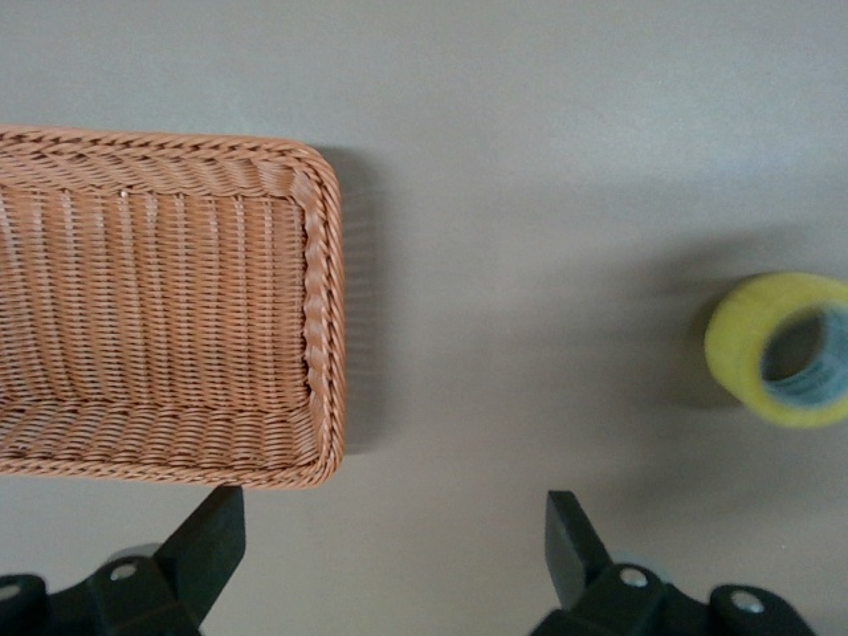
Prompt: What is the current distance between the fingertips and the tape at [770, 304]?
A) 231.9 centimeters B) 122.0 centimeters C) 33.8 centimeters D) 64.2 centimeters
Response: C)

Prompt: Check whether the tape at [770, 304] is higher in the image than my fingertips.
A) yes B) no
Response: A)

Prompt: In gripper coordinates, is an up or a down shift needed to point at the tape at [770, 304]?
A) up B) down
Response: A)

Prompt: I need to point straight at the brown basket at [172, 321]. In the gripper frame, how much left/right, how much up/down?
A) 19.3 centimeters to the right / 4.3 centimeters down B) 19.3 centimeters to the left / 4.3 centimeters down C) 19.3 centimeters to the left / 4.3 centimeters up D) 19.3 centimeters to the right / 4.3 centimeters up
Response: C)

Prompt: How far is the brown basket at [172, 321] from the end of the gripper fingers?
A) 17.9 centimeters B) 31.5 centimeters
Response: B)

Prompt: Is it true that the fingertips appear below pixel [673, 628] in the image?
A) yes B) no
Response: B)

